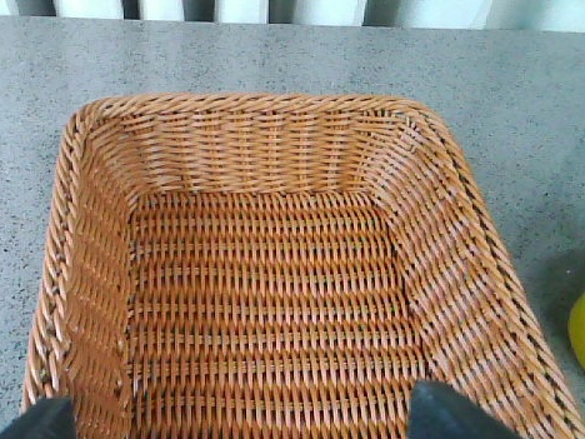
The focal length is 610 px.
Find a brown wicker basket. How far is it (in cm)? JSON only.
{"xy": [265, 262], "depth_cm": 38.9}
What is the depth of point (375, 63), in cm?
56.3
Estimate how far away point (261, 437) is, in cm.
31.6
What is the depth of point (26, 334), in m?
0.355
